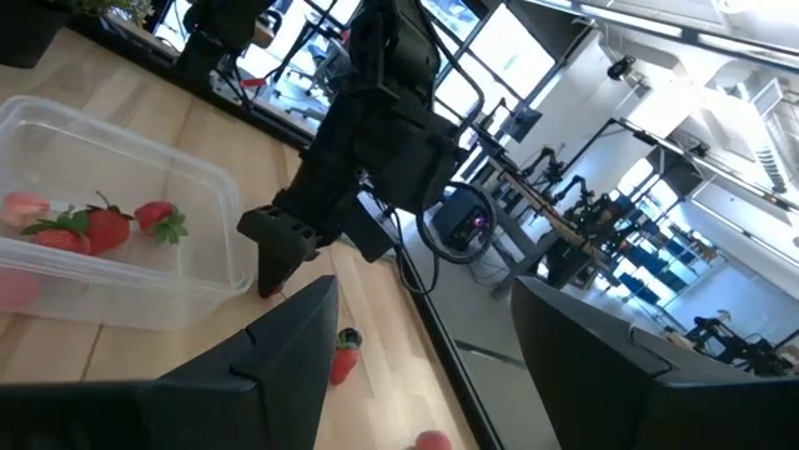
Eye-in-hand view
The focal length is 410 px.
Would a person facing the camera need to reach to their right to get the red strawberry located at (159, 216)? Yes
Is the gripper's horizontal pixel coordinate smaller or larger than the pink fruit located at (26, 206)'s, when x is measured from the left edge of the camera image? Larger
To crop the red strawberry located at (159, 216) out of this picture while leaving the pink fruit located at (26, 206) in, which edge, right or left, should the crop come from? Right
